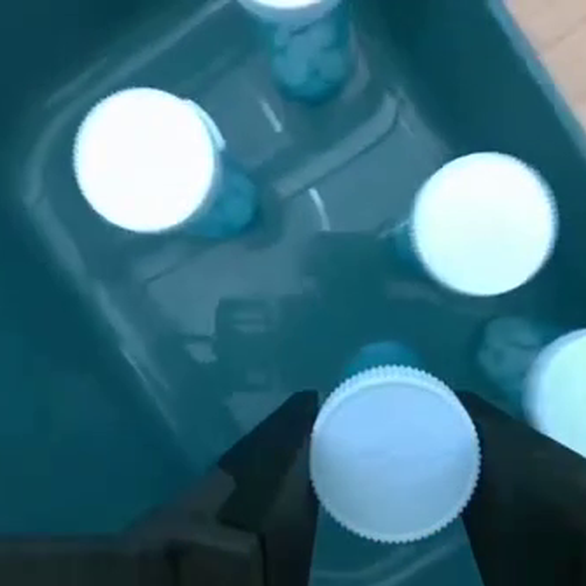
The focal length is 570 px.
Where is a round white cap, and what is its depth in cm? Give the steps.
Pixel: (394, 438)
Endpoints: (395, 366), (395, 541)
Size in the image = 541 - 366 = 175 px
Actual size ≈ 2.6 cm
Distance = focal length × actual size / size in the image = 570 × 2.6 / 175 = 8.5 cm
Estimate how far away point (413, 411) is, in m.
0.09
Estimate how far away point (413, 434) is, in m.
0.09
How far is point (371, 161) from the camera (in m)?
0.16
